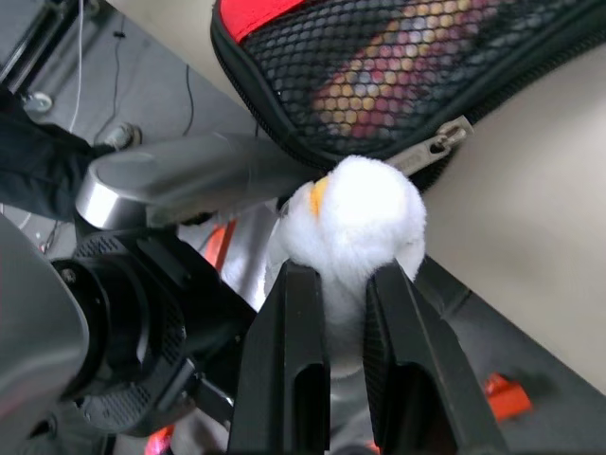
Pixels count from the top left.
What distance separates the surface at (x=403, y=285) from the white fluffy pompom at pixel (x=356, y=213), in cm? Just about 2 centimetres.
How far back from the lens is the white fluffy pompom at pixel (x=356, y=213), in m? I'd estimate 0.08 metres.
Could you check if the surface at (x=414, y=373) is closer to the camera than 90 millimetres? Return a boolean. True
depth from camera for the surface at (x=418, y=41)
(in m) The surface at (x=418, y=41) sits about 0.13 metres away.
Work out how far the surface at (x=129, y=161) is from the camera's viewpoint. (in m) Maybe 0.35 metres.
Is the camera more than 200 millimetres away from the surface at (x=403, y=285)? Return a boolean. False
